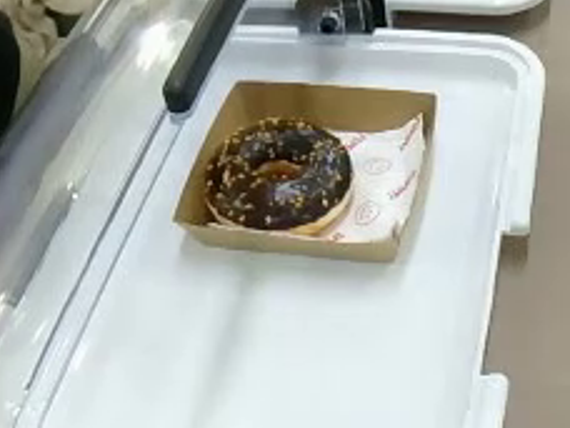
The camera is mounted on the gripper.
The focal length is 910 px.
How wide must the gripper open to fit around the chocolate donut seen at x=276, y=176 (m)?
0.092
